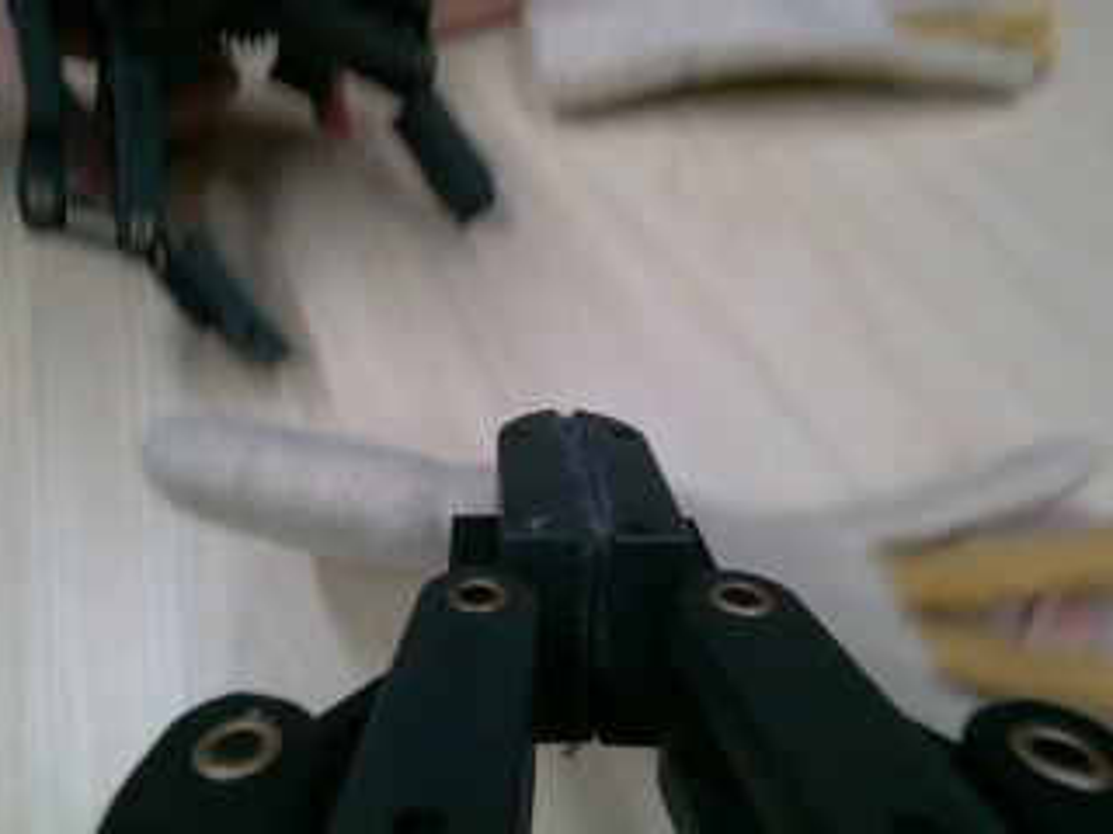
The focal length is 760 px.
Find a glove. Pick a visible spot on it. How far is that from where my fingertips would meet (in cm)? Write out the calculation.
Where the fingertips would meet: at (549, 460), depth ≈ 11.2 cm
Glove: at (620, 50), depth ≈ 26.9 cm
Ahead = object depth - fingertip depth = 26.9 - 11.2 = 15.7 cm
Right of the fingertips ≈ 3.8 cm
Down from the fingertips ≈ -13.7 cm
Total distance = √(ahead² + right² + down²) = √(15.7² + 3.8² + (-13.7)²) = 21.2 cm
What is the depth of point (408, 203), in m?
0.257
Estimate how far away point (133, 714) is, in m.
0.165
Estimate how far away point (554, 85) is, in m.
0.273
